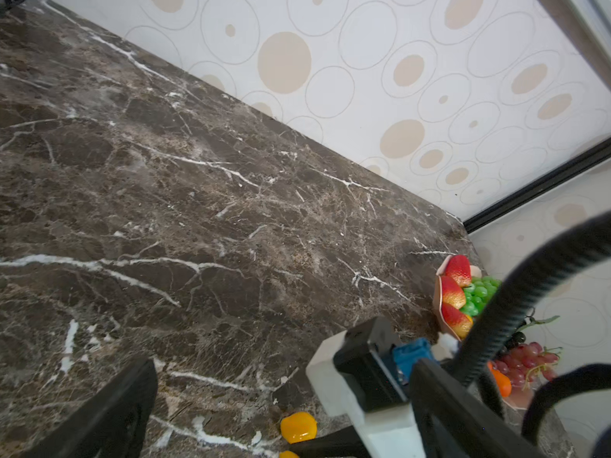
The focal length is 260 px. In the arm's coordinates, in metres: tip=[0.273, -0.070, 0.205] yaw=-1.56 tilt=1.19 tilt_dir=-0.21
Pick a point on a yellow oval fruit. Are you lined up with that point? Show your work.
Yellow oval fruit: pixel (299, 424)
Where the gripper would land if lowered straight down: (170, 418)
Gap right in the image ≈ 0.123 m
Gap up in the image ≈ -0.003 m
Image right, in the arm's axes = (cos(yaw), sin(yaw)) = (cos(-1.56), sin(-1.56)) = (0.011, -1.000)
Image up, in the arm's axes = (-sin(yaw), cos(yaw)) = (1.000, 0.011)
Move = gap right * image right + gap up * image up = 0.123 * (0.011, -1.000) + (-0.003) * (1.000, 0.011) = (-0.002, -0.123) m
Goal = tip + move = (0.273, -0.070) + (-0.002, -0.123) = (0.271, -0.193) m
Distance to move = sqrt((-0.002)^2 + (-0.123)^2) = 0.123 m
Lined up (within 0.02 m)? 0.123 >= 0.02, so no
